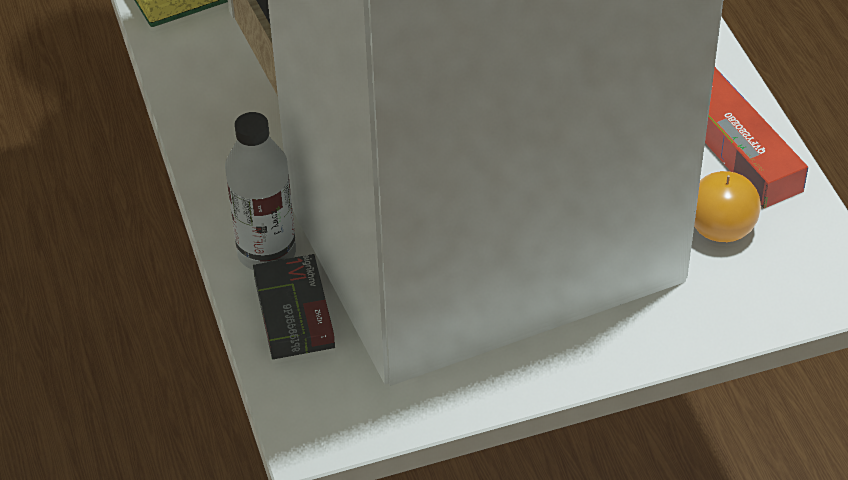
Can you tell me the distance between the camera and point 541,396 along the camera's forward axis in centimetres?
169.1

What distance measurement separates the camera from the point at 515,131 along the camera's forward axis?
5.018 ft

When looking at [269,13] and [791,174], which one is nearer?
[269,13]

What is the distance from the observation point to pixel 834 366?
2.48 meters

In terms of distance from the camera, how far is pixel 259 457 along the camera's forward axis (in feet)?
7.87

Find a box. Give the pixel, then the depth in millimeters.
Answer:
[293, 306], 1737 millimeters

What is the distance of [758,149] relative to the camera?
6.036 feet

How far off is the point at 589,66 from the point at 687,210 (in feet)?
0.80

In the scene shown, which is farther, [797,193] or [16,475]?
[16,475]

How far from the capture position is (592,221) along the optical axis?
165.4 cm

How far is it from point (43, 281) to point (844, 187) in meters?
1.12

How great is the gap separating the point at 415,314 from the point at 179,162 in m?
0.37

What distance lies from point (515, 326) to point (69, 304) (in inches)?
40.31

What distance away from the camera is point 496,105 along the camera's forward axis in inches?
59.00

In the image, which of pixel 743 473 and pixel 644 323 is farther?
pixel 743 473

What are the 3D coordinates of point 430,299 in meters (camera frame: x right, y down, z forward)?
(0.006, 0.051, 1.638)

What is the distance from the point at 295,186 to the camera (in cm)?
179.9

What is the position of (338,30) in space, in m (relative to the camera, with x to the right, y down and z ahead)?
(-0.066, -0.161, 1.462)
